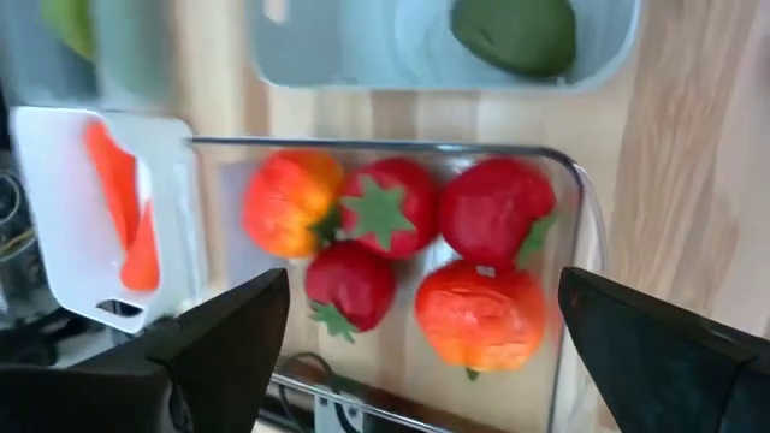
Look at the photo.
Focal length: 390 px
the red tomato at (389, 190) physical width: 0.058 m
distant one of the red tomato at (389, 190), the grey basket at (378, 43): The grey basket
